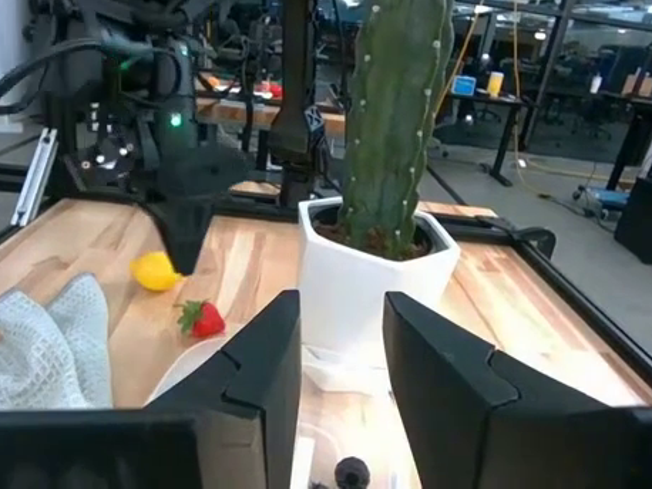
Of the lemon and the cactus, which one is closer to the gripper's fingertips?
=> the cactus
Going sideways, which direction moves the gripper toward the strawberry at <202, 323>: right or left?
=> left
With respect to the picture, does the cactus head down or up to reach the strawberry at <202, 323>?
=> down
